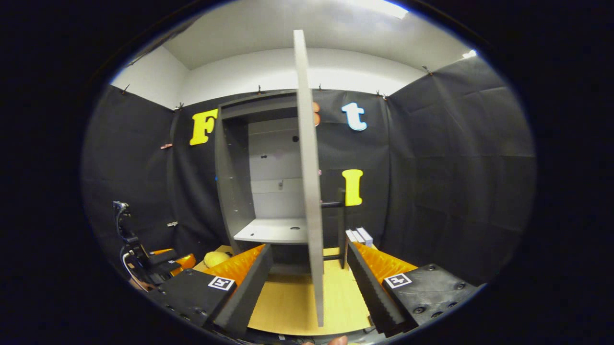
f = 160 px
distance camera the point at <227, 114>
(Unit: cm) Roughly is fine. approx. 51 centimetres
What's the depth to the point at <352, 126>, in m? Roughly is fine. approx. 1.19 metres
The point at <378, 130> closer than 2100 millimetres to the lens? yes
